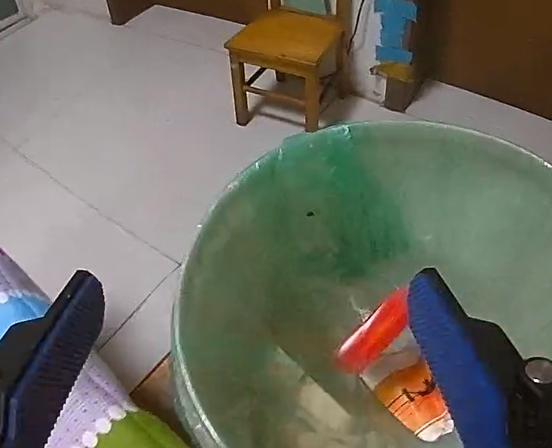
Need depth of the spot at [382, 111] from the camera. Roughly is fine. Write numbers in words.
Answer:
fifty-two inches
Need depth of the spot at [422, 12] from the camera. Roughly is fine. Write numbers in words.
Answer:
forty-four inches
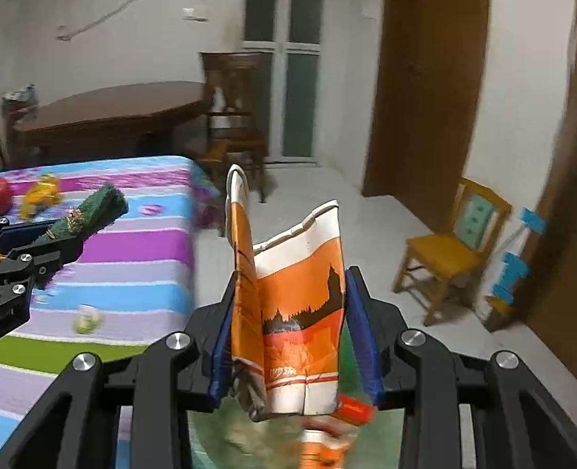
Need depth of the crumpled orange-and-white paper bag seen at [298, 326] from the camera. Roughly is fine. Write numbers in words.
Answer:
five inches
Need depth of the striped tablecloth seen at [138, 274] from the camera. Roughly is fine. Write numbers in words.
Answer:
fourteen inches
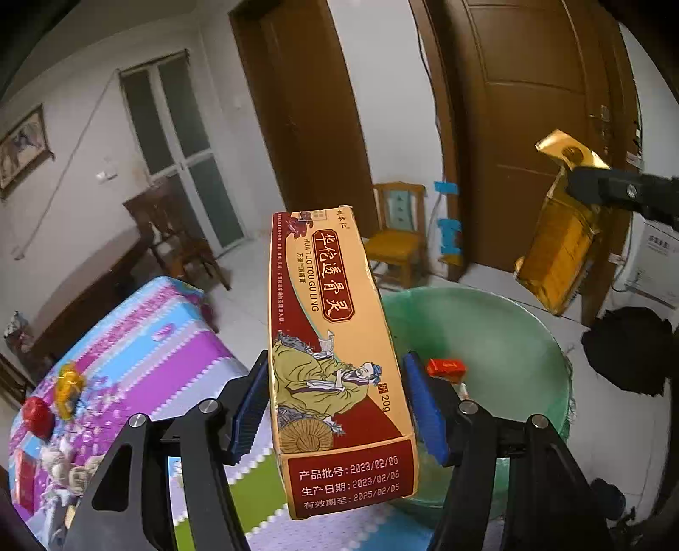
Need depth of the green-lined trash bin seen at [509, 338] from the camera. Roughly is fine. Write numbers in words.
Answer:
ten inches
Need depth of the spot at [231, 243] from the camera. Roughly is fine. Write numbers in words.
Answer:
ninety-one inches
